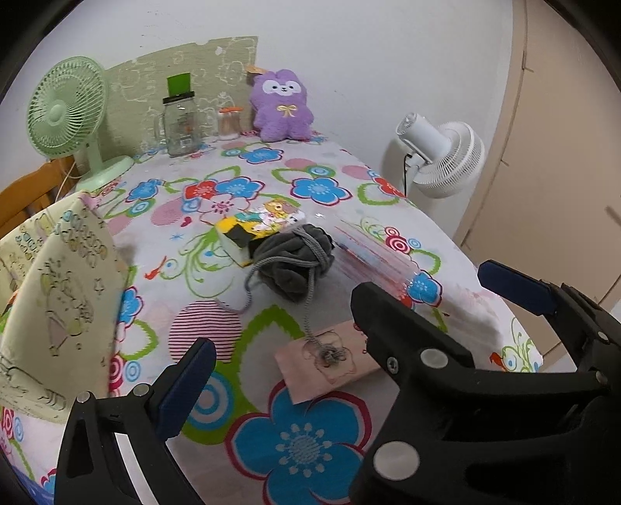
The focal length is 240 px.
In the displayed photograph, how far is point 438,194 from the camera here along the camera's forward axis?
624 mm

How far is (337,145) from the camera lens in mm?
477

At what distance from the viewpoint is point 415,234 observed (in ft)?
0.841

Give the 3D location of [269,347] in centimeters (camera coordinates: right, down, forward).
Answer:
(-2.9, 5.1, 15.4)

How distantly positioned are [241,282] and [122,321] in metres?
0.114

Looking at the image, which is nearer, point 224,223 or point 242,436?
point 242,436

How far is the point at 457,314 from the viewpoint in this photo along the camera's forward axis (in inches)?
7.12

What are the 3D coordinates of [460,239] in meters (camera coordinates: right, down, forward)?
(0.834, -0.180, 1.155)

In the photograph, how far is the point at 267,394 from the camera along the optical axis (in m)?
0.131

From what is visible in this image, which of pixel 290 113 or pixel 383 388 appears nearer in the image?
pixel 383 388

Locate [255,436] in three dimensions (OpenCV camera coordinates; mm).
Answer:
(-33, 95, 111)

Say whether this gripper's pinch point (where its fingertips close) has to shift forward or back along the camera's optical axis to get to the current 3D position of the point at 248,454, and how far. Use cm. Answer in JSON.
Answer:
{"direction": "back", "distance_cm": 2.8}

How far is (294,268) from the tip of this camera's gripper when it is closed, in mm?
56

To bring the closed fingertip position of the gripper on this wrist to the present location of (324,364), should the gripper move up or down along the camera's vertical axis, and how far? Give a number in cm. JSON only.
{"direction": "down", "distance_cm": 2.2}

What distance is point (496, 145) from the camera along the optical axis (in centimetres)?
75.1

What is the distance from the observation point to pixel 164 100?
12.63 inches

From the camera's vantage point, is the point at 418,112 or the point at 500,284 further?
the point at 418,112

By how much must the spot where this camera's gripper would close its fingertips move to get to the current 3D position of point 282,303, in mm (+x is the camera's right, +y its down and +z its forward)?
(-23, -11, 50)

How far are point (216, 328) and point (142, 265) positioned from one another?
0.118 metres

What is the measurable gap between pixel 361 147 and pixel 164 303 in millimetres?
751

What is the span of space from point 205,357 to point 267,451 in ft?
0.222

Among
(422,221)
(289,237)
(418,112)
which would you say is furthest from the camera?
(418,112)

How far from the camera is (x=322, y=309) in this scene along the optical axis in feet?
0.587

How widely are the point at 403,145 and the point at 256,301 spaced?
2.728 feet

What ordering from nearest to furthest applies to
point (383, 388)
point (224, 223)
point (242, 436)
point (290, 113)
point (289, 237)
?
point (242, 436), point (383, 388), point (289, 237), point (224, 223), point (290, 113)

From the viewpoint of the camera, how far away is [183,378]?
3.00 inches

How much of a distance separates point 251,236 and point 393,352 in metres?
0.161
